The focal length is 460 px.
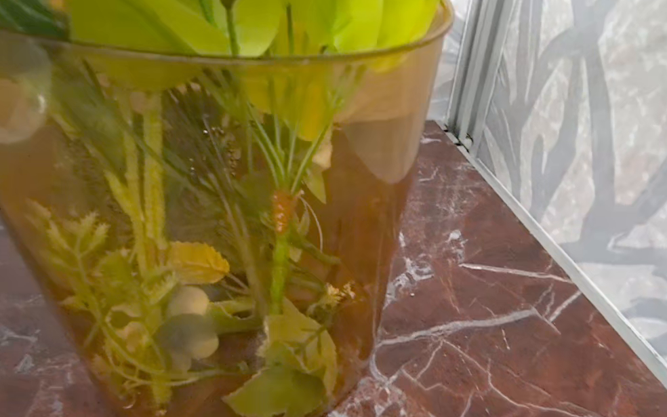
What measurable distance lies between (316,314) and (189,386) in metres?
0.057

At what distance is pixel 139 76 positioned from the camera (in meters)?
0.112

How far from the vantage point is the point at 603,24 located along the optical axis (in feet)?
1.146

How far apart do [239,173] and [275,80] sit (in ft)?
0.089

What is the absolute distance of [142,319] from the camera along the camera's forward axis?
16.7cm

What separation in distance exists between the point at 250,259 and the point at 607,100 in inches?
13.20

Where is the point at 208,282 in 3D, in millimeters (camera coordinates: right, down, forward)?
(-38, 23, 155)

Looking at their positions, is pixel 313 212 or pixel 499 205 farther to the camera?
pixel 499 205

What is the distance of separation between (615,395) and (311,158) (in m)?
0.223

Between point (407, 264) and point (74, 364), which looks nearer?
point (74, 364)

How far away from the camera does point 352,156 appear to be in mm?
140

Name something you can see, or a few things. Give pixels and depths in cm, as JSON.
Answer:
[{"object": "plant pot", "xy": [186, 199], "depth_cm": 13.5}]

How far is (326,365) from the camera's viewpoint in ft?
0.646

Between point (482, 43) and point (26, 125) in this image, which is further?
point (482, 43)

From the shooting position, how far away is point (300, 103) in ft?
0.402

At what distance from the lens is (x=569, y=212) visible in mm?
398

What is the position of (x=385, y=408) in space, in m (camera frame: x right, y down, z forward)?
(0.027, 0.095, 0.225)

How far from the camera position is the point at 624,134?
13.21 inches
